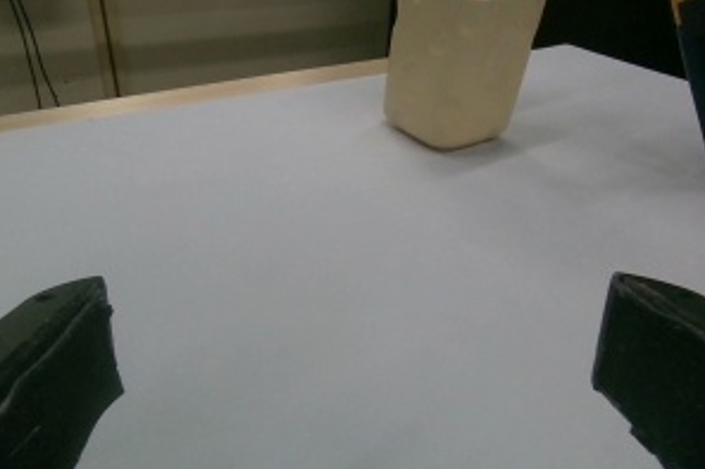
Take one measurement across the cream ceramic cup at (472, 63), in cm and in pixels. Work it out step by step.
Physical size ~ 9.4 cm
Edges: (392, 52), (521, 71)
Apparent size = sqrt((521 - 392)**2 + (71 - 52)**2) = 130 px
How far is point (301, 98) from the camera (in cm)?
46.4
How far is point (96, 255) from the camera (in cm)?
27.1
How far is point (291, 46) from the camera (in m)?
1.710
